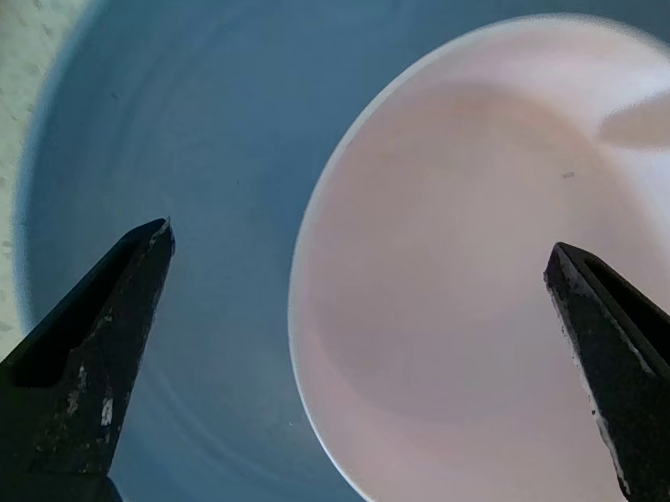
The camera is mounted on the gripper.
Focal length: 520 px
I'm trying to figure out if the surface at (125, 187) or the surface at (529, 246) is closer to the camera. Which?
surface at (125, 187)

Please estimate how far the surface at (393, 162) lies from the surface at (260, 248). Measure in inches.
2.0

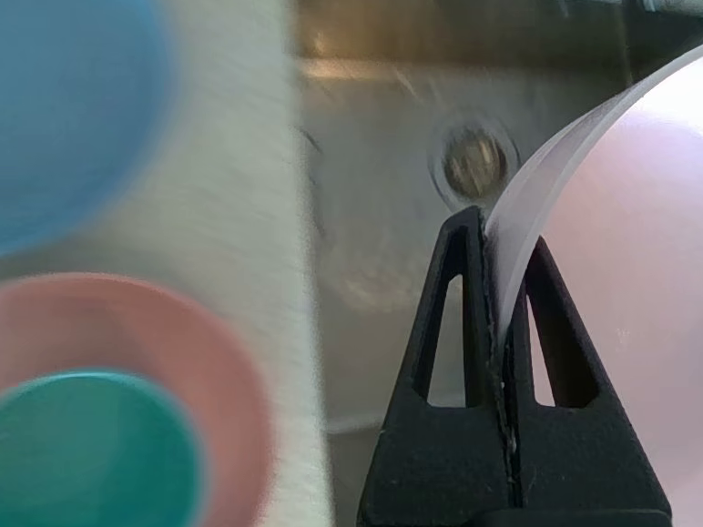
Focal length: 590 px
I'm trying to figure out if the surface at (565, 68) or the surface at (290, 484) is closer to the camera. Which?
surface at (290, 484)

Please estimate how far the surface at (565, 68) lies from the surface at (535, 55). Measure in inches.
2.7

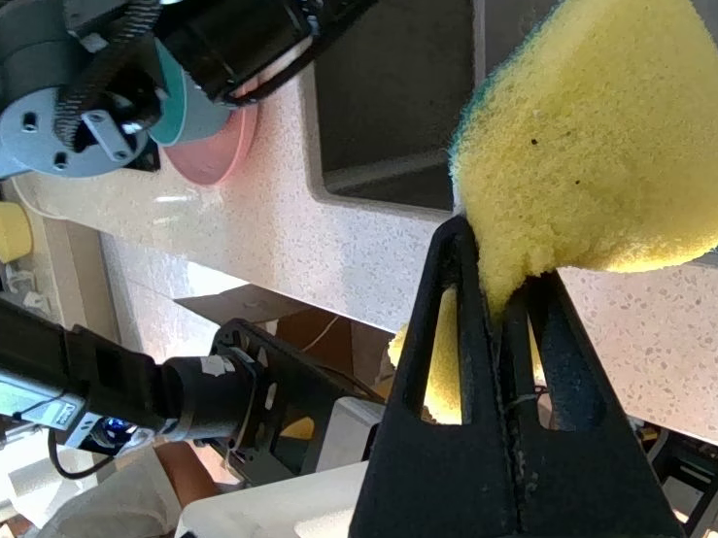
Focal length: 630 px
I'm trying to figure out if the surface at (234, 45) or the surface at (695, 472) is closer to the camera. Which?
surface at (234, 45)

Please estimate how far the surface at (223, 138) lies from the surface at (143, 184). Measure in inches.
9.9

